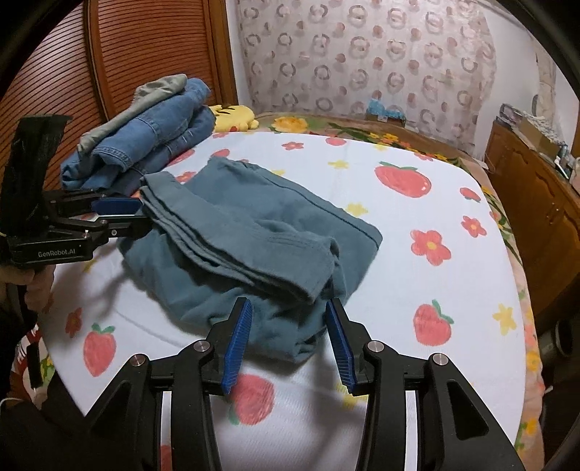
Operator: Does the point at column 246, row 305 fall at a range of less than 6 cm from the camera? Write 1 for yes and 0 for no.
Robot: 0
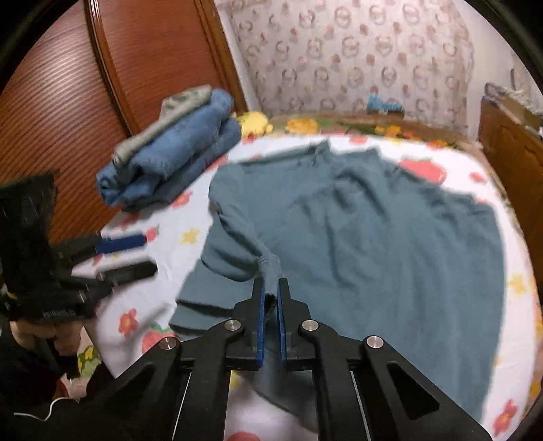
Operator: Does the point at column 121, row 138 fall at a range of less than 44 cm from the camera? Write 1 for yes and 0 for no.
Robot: 0
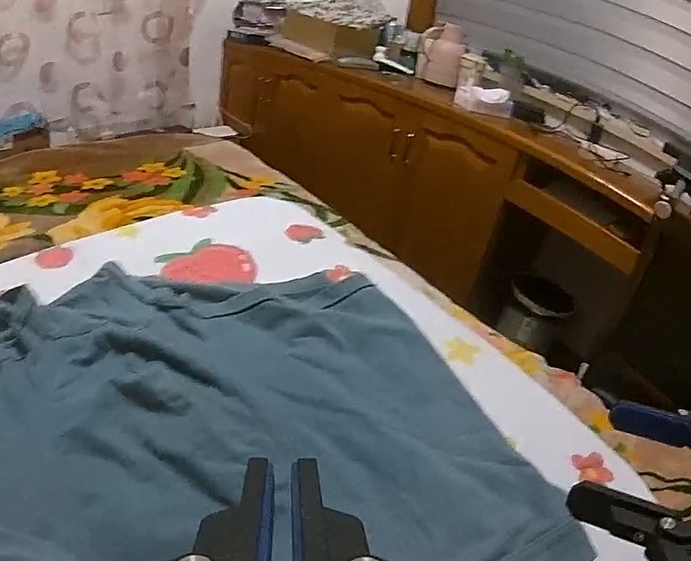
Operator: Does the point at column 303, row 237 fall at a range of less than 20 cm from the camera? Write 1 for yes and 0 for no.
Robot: 0
